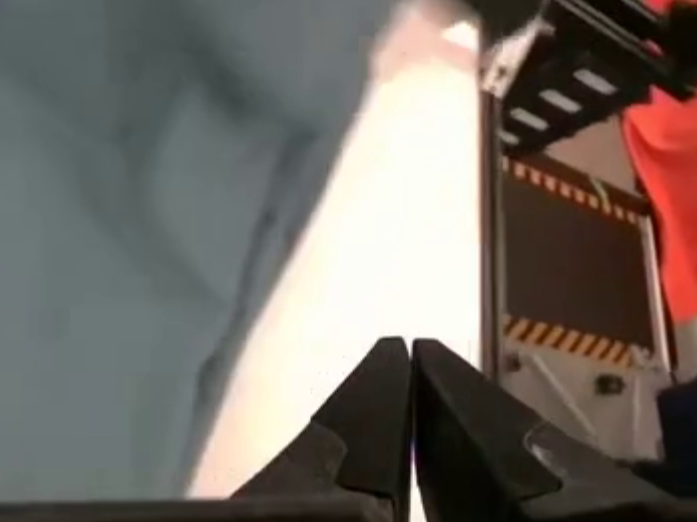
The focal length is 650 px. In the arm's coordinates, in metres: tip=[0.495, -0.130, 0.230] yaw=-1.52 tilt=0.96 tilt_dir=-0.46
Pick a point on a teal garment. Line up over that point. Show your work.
Teal garment: at (33, 101)
Going straight down, the gripper lands at: (87, 488)
Gap right in the picture ≈ -0.055 m
Gap up in the picture ≈ 0.167 m
Picture right, in the arm's axes = (cos(yaw), sin(yaw)) = (cos(-1.52), sin(-1.52)) = (0.051, -0.999)
Picture up, in the arm's axes = (-sin(yaw), cos(yaw)) = (0.999, 0.051)
Move = gap right · picture right + gap up · picture up = -0.055 · (0.051, -0.999) + 0.167 · (0.999, 0.051) = (0.164, 0.063) m
Target = tip + move = (0.495, -0.130) + (0.164, 0.063) = (0.659, -0.067) m
Distance to move = √(0.164² + 0.063²) = 0.176 m
Lined up before moving (within 0.02 m)? 0.176 ≥ 0.02, so no
